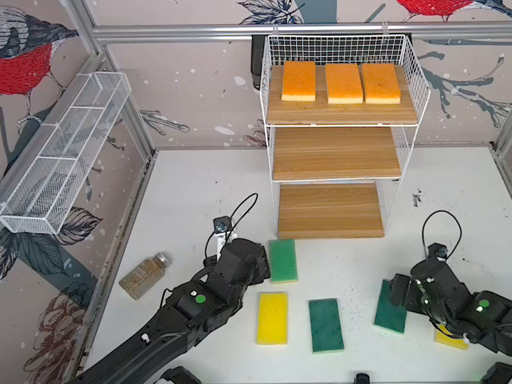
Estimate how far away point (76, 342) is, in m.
0.890
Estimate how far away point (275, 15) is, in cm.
94.8
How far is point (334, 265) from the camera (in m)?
0.960
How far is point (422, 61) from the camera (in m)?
1.036
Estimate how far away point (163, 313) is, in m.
0.538
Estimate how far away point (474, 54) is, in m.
1.033
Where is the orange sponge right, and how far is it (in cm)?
(381, 85), 74.7 cm
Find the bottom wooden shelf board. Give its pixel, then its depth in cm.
(306, 211), 106.0 cm
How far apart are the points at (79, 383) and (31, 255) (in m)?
0.446
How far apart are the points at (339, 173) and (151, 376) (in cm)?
52.6
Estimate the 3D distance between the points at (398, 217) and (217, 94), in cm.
65.2
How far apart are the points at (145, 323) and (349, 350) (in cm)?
48.1
